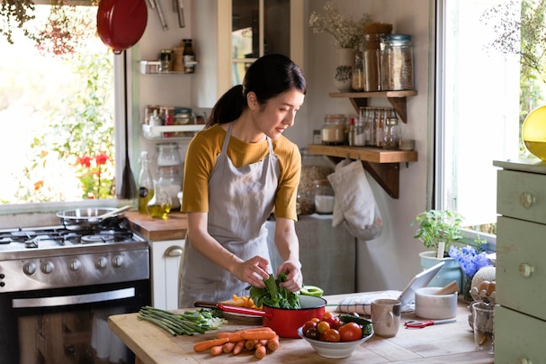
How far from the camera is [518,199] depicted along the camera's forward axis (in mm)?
2313

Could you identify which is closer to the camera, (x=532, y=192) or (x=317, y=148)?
(x=532, y=192)

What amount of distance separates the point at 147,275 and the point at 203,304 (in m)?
1.38

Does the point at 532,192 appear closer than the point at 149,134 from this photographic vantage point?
Yes

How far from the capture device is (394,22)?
3947 millimetres

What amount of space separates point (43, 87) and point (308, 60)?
1554mm

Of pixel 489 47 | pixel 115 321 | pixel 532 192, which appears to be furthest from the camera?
pixel 489 47

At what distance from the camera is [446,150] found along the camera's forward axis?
3.68 meters

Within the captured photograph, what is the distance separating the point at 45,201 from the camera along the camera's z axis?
15.4 ft

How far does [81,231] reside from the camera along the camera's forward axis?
4380mm

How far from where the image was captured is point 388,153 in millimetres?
3748

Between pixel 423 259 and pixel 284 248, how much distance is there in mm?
692

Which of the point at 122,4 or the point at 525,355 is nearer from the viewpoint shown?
the point at 525,355

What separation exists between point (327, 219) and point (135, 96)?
1.38m

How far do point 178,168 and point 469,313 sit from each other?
2.39 meters

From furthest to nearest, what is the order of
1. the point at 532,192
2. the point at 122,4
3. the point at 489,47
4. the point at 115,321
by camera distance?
the point at 122,4
the point at 489,47
the point at 115,321
the point at 532,192

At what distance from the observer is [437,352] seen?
7.94 ft

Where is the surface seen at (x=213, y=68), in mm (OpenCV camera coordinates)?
(-321, -610, 4388)

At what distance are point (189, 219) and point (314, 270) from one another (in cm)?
145

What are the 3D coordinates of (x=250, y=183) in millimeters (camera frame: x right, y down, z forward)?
(-85, 5, 3078)

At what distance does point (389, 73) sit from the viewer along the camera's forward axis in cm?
373

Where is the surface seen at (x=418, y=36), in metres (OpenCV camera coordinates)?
(0.67, -0.67, 3.75)

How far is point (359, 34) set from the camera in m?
4.07
